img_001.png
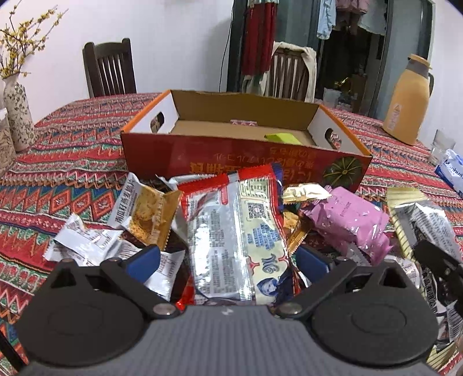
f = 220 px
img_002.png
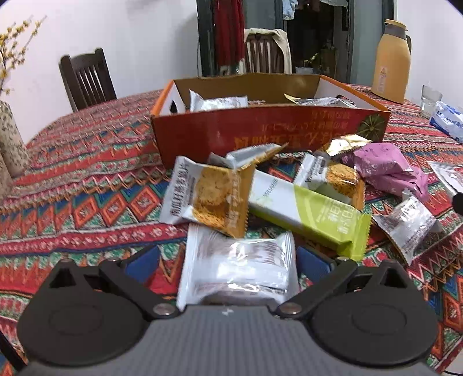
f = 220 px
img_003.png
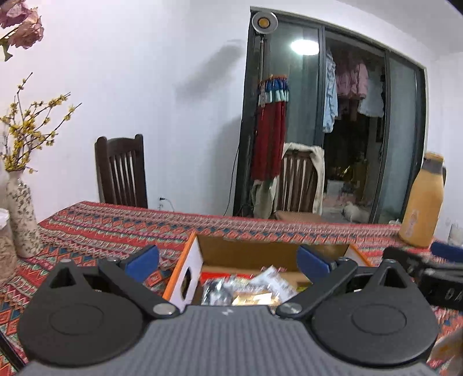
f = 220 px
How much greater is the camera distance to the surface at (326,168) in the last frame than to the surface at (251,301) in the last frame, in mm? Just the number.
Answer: 3235
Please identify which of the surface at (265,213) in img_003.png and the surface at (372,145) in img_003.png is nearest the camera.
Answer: surface at (265,213) in img_003.png
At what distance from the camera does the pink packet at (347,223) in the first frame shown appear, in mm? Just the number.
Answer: 187
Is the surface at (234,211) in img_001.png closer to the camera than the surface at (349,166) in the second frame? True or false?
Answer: true
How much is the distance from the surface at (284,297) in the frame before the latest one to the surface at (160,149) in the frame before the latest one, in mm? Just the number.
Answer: 197
